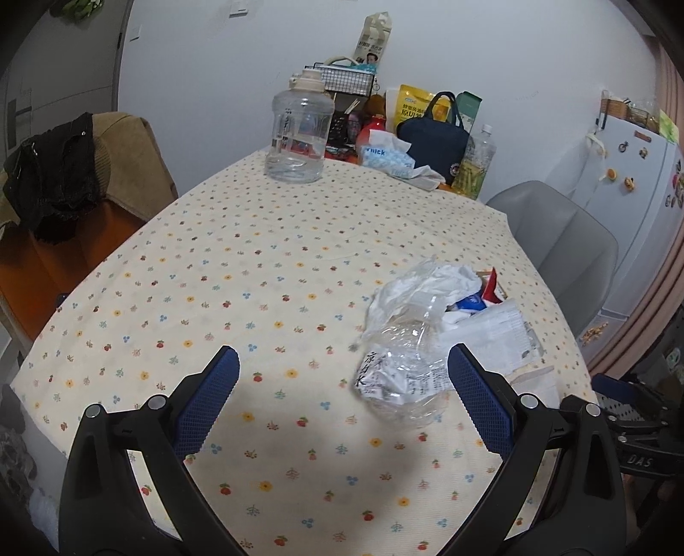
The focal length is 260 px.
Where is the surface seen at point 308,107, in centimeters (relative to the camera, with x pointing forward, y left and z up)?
(39.6, 5.9, 29.5)

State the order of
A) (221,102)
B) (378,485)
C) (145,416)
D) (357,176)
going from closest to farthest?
1. (145,416)
2. (378,485)
3. (357,176)
4. (221,102)

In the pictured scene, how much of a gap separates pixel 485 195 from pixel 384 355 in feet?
3.875

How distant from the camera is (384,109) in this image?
864mm

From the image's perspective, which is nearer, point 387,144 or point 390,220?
point 390,220

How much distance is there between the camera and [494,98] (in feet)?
2.608

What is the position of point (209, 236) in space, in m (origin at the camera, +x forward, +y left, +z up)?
(0.297, 0.165, 0.047)

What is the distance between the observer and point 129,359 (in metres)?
0.153

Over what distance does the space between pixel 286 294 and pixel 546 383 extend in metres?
0.277

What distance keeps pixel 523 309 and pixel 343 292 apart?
0.264m

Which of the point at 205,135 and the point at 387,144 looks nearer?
the point at 387,144

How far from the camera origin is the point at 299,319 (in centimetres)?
23.0

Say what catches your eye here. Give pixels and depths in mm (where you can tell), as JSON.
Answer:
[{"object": "tissue pack", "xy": [385, 161], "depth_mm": 616}, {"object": "crushed clear plastic bottle", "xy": [406, 368]}, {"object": "big clear water jug", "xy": [299, 133]}, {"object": "navy bag", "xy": [436, 137], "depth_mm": 664}]

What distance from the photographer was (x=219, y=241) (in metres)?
0.294

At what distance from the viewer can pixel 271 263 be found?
282 mm

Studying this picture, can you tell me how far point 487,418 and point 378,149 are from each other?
667 mm

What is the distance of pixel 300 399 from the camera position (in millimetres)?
172

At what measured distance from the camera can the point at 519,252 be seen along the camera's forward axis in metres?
0.477
